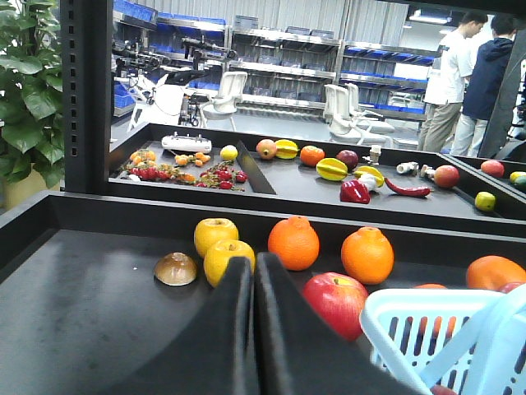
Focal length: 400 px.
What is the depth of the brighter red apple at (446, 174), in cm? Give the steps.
True size ≈ 7.1 cm
Edge pixels: (446, 165), (446, 188)
Size in the image = 188 − 165 = 23 px
Distance = focal length × true size / size in the image = 400 × 7.1 / 23 = 123.5 cm
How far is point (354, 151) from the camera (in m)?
1.478
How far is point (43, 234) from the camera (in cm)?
71.7
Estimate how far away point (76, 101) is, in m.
0.742
